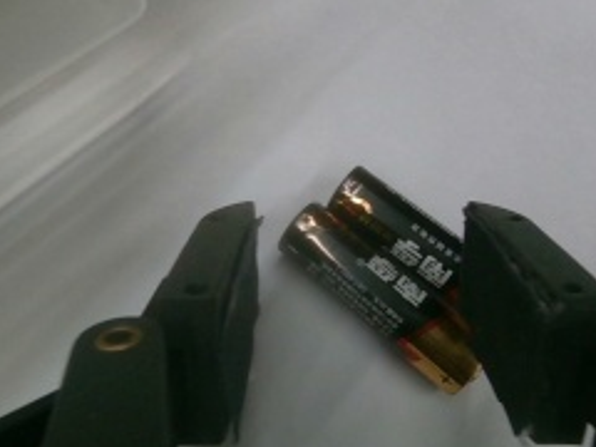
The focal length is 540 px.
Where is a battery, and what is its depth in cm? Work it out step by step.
Position in the image: (378, 289)
Edges: (296, 216), (475, 375)
Size in pixels = √((475 - 296)² + (375 - 216)²) = 239 px
Real size ≈ 5.0 cm
Depth = focal length × real size / size in pixels = 540 × 5.0 / 239 = 11.3 cm
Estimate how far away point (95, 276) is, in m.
0.12
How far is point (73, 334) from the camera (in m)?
0.11
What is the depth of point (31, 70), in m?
0.14
